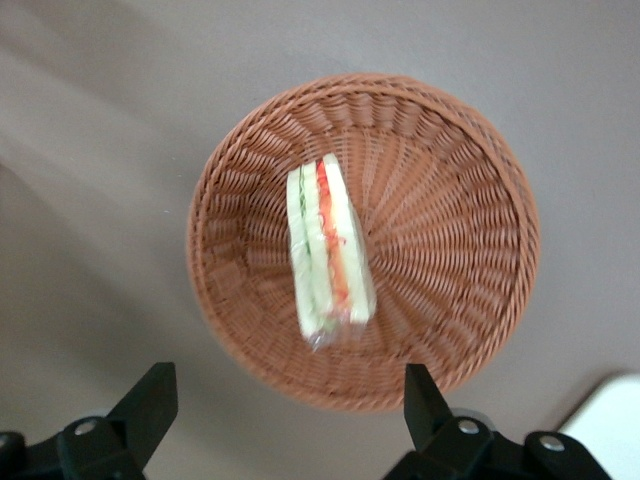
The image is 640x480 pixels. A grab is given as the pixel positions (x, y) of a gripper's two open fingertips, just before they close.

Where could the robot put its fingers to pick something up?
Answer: [[282, 293], [388, 276]]

